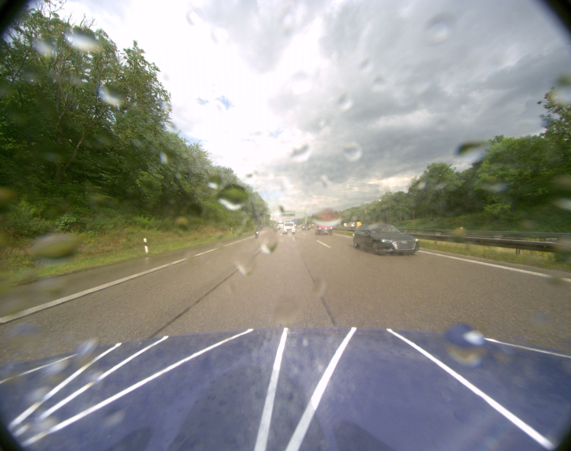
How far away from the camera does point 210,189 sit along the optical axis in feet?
96.2

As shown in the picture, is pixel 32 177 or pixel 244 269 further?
pixel 32 177

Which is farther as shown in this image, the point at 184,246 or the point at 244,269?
the point at 184,246

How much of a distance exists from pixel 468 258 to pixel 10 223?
20707mm

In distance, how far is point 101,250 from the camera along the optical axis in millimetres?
12307

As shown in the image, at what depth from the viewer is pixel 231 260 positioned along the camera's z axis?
9.93m

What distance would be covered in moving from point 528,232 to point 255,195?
67792 millimetres

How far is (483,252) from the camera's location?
953cm

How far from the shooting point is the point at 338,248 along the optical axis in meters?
13.4

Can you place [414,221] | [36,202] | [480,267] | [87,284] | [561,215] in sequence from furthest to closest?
[414,221], [561,215], [36,202], [480,267], [87,284]

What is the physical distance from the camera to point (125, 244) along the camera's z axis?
45.9ft

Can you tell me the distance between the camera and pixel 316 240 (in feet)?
63.0

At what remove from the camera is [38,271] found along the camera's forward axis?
8.74m

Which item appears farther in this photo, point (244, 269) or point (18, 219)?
point (18, 219)

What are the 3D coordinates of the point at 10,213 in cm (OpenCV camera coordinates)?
(-1310, -66, 951)

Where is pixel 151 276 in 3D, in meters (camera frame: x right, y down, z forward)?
(-4.80, 1.72, 7.11)

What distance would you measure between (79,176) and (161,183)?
18.5 ft

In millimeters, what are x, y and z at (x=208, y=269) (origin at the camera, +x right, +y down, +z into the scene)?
(-3076, 1634, 7930)

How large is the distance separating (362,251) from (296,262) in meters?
4.68

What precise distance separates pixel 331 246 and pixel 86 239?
618 inches

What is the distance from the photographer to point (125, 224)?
1699cm

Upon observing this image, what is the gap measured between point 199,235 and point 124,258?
1337 centimetres

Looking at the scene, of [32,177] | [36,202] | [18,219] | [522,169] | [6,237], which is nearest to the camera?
[6,237]
